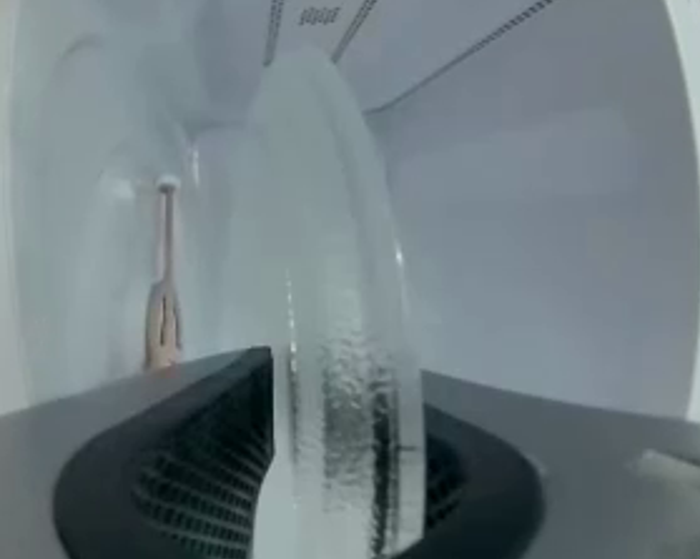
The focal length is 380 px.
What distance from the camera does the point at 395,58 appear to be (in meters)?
0.22

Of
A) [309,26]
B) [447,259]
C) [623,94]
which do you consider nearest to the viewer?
[623,94]

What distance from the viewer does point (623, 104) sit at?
112mm

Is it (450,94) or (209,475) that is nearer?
(209,475)

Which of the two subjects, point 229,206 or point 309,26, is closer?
point 309,26

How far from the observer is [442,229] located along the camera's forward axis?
0.27 meters

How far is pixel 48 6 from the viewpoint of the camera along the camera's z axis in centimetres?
5.1

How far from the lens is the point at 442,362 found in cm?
30.2

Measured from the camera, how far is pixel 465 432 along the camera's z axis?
0.260ft

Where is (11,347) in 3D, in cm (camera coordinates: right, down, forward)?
(-6.6, 1.8, 6.0)

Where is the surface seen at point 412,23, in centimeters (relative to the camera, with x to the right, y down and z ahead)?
(3.9, -13.5, 17.3)

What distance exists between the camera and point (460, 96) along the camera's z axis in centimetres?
21.2

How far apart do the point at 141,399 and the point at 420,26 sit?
209mm

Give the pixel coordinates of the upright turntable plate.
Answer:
[324, 266]

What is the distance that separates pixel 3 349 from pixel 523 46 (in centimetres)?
21.3

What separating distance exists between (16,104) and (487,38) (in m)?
0.20

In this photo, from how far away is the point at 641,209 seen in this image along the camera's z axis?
0.391 ft

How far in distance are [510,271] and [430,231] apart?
0.303ft
